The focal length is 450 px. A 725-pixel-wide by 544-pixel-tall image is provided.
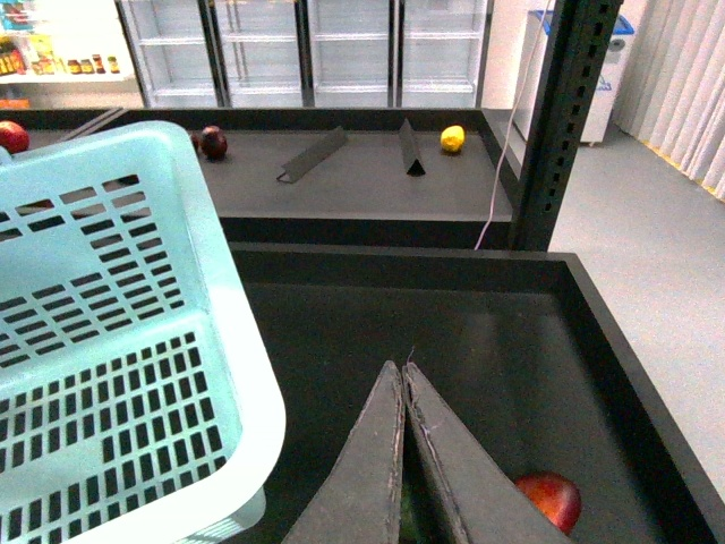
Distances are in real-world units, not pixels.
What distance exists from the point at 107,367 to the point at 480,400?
446 mm

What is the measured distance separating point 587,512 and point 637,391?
0.16 metres

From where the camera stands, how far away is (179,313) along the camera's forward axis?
0.44 m

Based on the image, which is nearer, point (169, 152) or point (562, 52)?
point (169, 152)

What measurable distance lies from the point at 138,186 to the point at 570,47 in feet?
1.87

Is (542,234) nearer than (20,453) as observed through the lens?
No

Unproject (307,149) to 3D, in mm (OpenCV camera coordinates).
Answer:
(-169, -394, 1383)

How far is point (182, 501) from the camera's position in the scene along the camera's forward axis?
16.4cm

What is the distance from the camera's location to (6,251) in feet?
1.11

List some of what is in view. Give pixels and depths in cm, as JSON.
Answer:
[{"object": "yellow fruit", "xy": [451, 138], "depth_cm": 130.7}, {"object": "red fruit", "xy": [552, 499], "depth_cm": 44.8}, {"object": "black post", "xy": [561, 124], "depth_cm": 64.6}]

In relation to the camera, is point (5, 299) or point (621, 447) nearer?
point (5, 299)

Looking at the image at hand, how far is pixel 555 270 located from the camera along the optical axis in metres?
0.76

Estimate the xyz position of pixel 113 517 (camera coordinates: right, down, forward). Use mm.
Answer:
(-188, 181, 338)

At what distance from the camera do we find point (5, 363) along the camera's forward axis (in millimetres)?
407

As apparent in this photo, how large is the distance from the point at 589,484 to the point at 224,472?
0.48 metres

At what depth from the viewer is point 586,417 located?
1.897 ft

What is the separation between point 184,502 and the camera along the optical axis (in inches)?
6.44

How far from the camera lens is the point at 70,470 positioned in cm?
36.2
